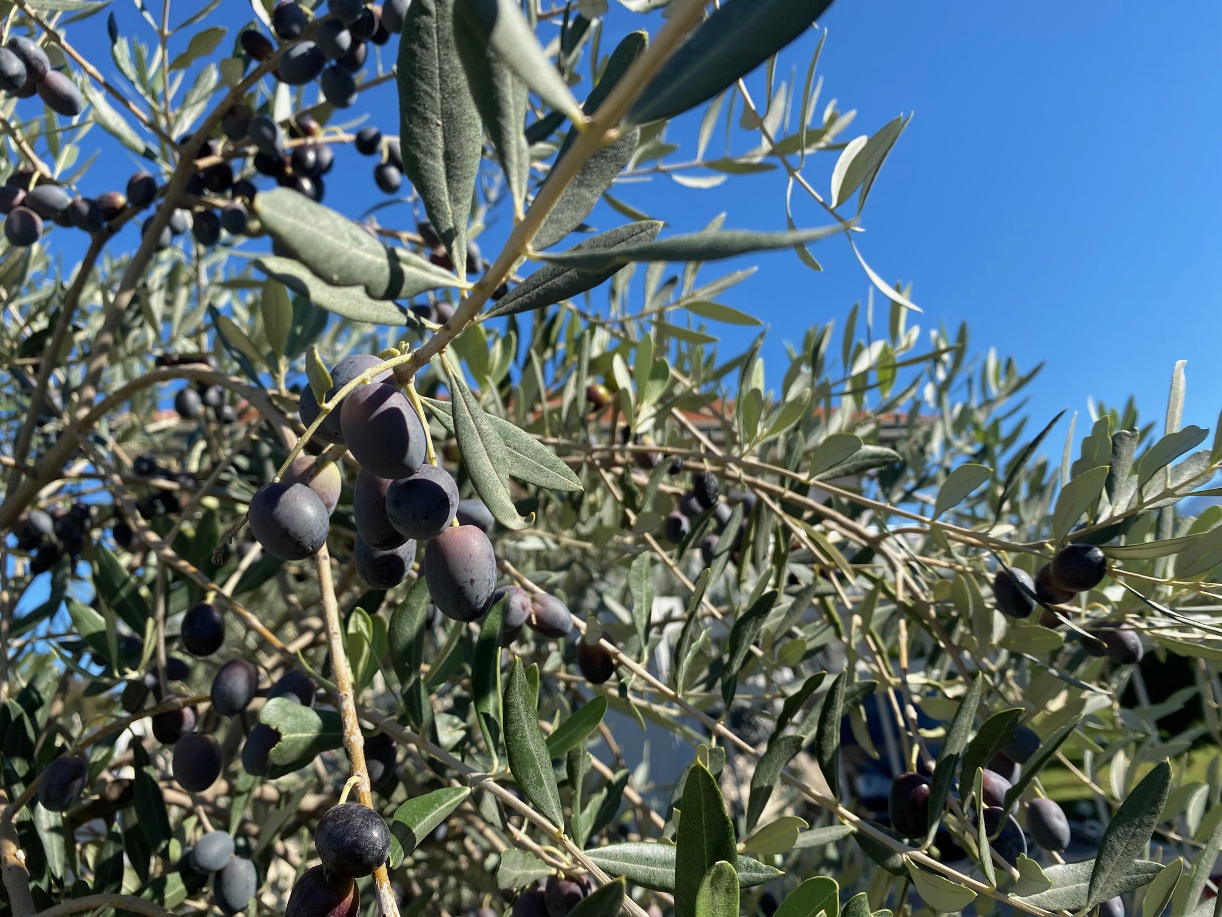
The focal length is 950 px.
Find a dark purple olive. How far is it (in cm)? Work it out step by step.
Position in the image: (352, 840)
Edges: (318, 825), (388, 855)
Size in pixels = √((388 - 318)² + (855 - 825)²) = 76 px
Real size ≈ 1.8 cm
Distance = focal length · real size / size in pixels = 950 · 1.8 / 76 = 22.5 cm
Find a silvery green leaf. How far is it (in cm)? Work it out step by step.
Position in the image: (691, 247)
Edges: (544, 259), (842, 227)
Size in pixels = √((842 - 544)² + (259 - 227)²) = 300 px
Real size ≈ 5.3 cm
Distance = focal length · real size / size in pixels = 950 · 5.3 / 300 = 16.8 cm
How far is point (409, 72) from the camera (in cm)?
20.4
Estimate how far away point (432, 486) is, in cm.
23.9
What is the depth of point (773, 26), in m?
0.162
